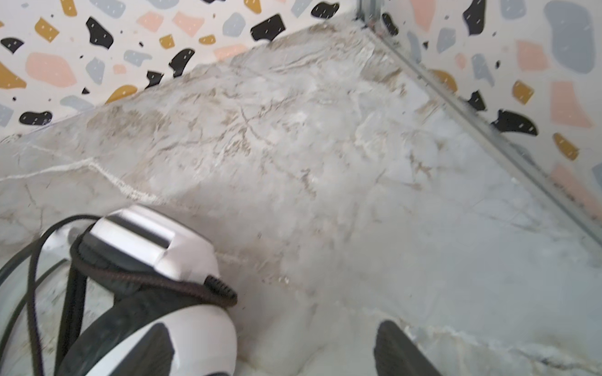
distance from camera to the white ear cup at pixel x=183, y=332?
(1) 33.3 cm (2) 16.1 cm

(2) 16.1 cm

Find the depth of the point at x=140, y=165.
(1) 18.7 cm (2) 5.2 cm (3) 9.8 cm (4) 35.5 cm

(4) 35.5 cm

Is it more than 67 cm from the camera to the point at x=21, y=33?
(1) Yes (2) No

(2) No

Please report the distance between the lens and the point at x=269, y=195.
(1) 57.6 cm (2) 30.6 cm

(2) 30.6 cm

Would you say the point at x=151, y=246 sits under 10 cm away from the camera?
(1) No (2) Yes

(1) No

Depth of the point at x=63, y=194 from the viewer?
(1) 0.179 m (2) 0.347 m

(2) 0.347 m

